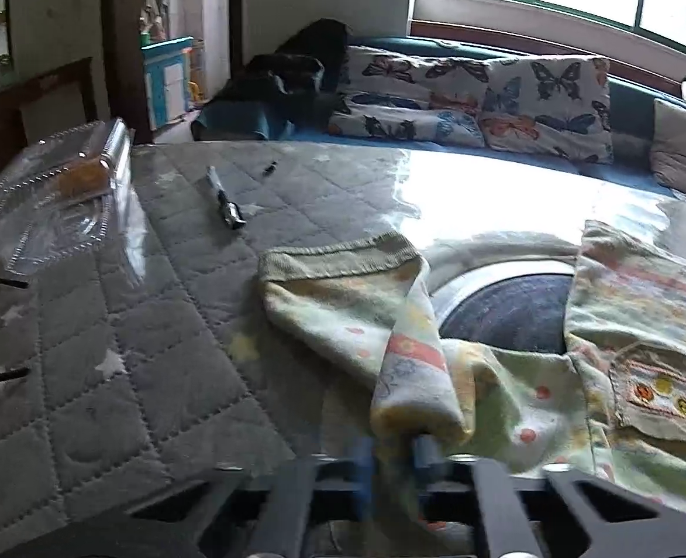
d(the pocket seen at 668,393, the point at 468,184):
274 millimeters
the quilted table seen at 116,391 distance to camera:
197 millimeters
